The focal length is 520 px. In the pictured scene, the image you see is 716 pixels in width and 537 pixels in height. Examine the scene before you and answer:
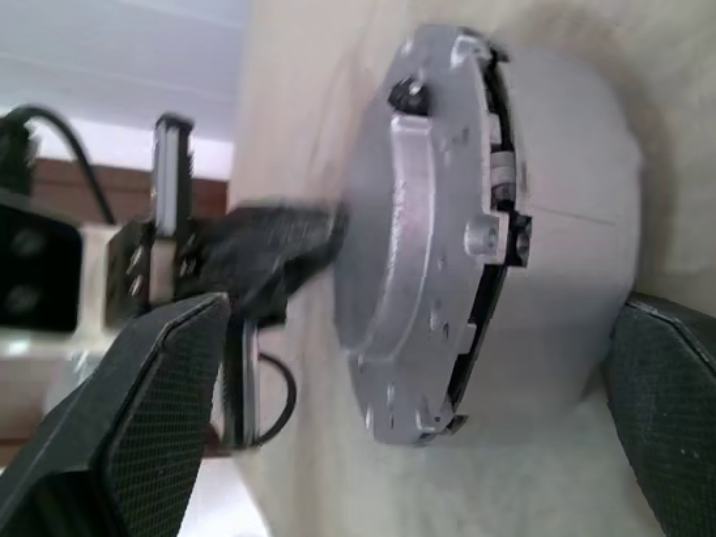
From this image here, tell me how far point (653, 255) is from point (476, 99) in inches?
1.77

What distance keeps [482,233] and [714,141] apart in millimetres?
43

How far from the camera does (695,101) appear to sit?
88mm

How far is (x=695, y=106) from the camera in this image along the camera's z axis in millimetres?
88

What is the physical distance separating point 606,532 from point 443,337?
49mm

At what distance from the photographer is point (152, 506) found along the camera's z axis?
0.222ft

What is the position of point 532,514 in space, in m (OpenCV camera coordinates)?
(0.039, 0.056, 0.117)

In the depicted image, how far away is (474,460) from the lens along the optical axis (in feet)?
0.460

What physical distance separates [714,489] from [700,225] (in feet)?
0.143

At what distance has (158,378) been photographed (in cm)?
6.9

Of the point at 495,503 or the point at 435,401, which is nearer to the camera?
the point at 435,401

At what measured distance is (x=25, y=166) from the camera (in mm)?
165

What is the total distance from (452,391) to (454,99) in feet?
0.171

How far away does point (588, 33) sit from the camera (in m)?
0.111

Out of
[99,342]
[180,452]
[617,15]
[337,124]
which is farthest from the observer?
[337,124]

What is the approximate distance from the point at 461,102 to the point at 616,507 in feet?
0.261

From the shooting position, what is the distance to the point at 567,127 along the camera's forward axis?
84 mm

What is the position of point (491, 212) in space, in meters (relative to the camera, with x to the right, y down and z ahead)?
(0.021, -0.009, 0.081)

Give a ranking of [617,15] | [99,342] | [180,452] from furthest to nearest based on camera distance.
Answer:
[99,342] > [617,15] > [180,452]

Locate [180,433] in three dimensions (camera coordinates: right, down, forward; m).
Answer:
(-0.026, 0.025, 0.078)

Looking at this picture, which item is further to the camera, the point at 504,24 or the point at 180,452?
the point at 504,24

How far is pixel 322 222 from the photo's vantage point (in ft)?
0.481

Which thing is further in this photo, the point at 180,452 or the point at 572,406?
the point at 572,406
